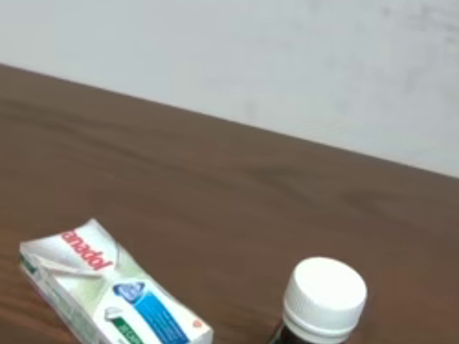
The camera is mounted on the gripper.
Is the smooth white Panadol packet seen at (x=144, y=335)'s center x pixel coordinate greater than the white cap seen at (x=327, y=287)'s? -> no
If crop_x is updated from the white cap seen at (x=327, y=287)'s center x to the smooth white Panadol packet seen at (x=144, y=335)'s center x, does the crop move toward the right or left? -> left
